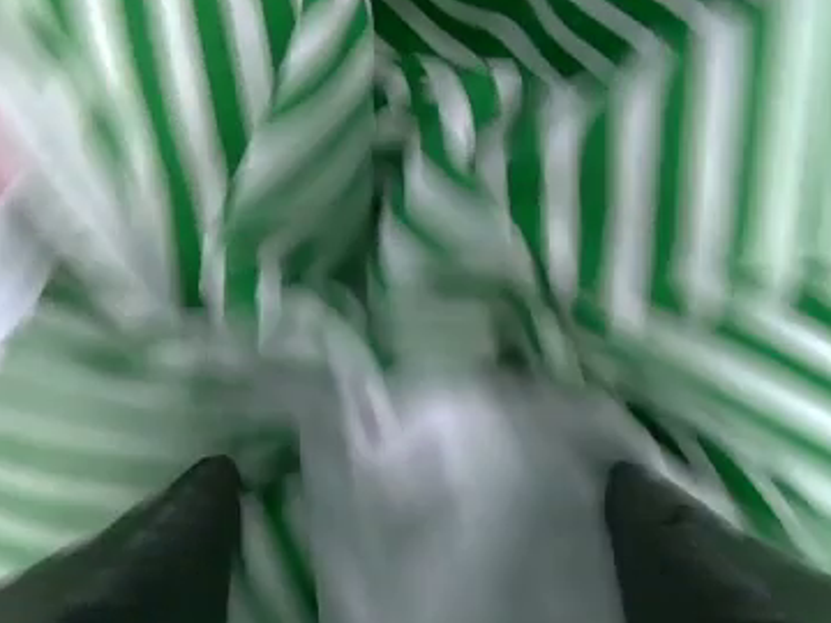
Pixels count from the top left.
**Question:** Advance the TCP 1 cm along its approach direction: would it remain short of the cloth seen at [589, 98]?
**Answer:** Yes.

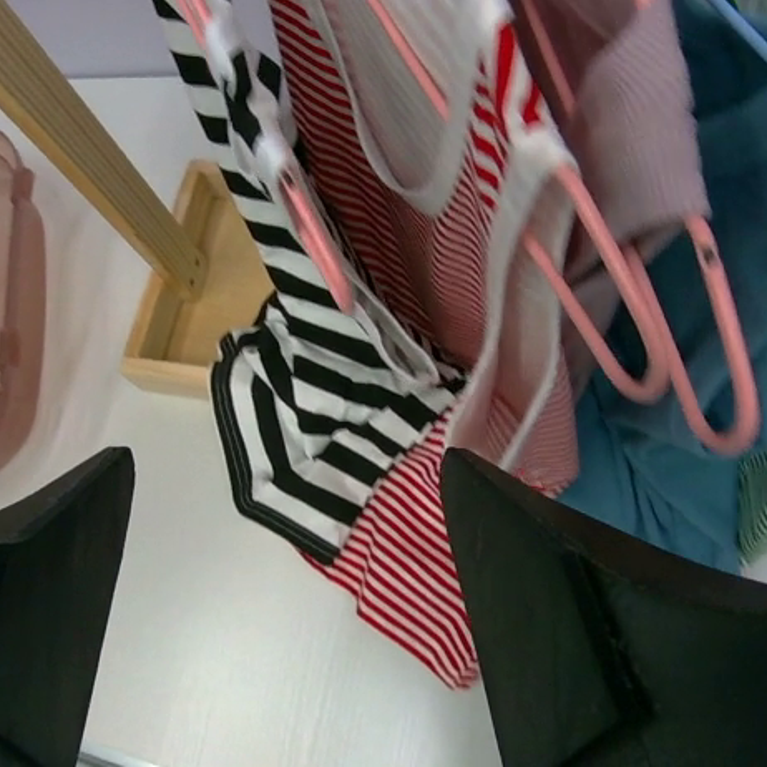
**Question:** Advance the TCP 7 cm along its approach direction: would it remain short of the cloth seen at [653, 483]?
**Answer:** Yes.

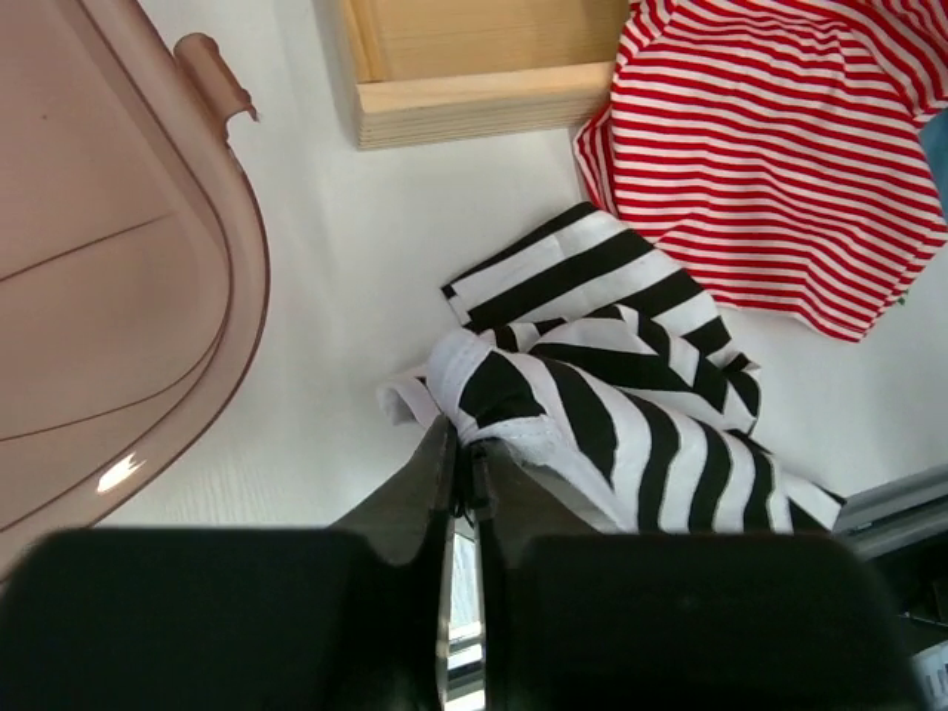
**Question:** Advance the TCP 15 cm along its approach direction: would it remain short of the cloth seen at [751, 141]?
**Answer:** Yes.

